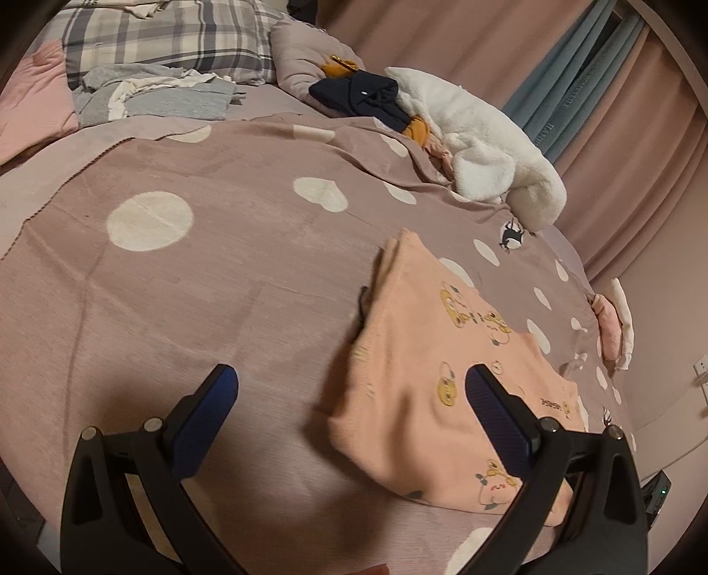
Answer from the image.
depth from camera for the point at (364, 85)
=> 50.7 centimeters
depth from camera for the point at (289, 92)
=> 54.1 centimeters
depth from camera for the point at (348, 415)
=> 9.9 centimeters
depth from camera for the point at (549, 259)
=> 55.9 centimeters
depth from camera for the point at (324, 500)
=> 9.5 centimeters
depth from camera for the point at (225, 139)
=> 24.9 centimeters
